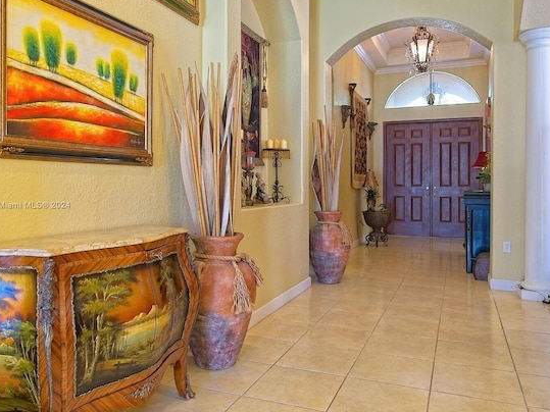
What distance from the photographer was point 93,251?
1549 mm

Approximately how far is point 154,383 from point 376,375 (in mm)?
1243

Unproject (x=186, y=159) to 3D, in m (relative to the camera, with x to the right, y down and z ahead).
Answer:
(-0.49, -0.26, 2.48)

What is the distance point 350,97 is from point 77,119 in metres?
5.86

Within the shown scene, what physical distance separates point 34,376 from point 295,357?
1644mm

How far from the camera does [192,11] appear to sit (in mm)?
2840

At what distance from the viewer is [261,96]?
4.40 meters

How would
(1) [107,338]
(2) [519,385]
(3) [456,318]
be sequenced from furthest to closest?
(3) [456,318], (2) [519,385], (1) [107,338]

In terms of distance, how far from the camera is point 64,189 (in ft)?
6.44

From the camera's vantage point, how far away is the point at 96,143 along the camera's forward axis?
2.11 m

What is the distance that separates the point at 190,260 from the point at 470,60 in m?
8.14

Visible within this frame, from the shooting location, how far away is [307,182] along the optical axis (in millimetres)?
4570

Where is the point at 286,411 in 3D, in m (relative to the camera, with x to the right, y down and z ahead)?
(0.05, 0.95, 2.06)

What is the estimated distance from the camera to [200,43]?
2.96 m

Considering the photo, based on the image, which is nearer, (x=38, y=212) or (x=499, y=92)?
(x=38, y=212)

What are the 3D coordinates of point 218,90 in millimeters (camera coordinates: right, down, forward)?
(-359, -739, 2847)

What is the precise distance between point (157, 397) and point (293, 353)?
92 cm

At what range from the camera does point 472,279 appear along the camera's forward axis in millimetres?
5029

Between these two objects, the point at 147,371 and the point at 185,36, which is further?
the point at 185,36

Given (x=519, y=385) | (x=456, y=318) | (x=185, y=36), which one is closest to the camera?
(x=519, y=385)

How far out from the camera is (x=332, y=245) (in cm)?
475

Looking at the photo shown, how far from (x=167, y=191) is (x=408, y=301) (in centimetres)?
254

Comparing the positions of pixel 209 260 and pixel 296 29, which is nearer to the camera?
pixel 209 260
